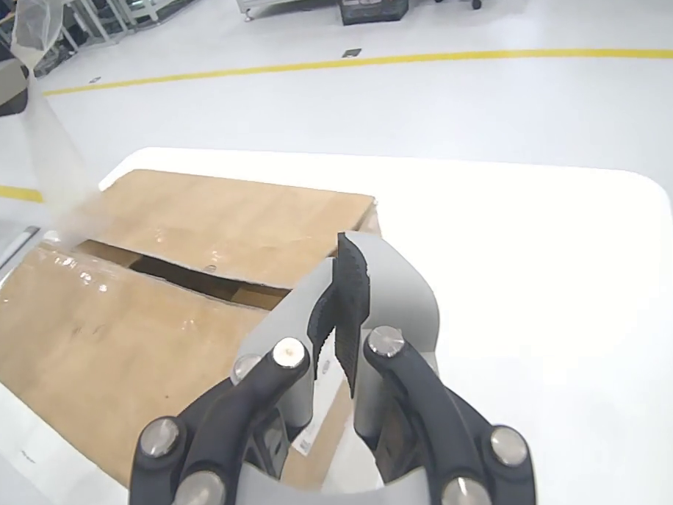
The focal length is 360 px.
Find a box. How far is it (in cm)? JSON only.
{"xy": [108, 334], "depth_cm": 24.8}
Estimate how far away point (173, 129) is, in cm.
219.3
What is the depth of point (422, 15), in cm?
240.7
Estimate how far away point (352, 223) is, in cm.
26.4
